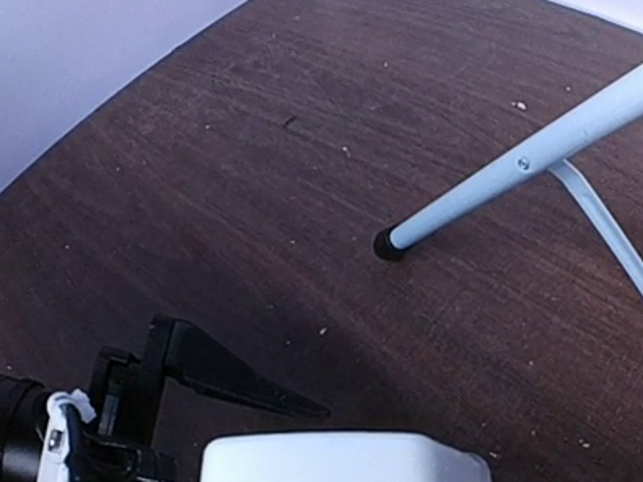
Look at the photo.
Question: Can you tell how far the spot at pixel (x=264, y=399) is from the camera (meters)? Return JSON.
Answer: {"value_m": 0.226}

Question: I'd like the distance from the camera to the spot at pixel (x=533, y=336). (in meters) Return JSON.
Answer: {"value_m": 0.288}

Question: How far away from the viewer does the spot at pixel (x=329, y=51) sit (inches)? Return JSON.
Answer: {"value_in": 19.7}

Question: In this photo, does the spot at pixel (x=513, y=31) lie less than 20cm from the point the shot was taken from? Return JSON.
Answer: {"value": false}

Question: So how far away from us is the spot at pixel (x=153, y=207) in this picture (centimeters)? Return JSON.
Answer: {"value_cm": 41.7}

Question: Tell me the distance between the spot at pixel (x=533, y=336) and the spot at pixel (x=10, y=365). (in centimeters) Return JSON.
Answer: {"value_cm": 35.4}

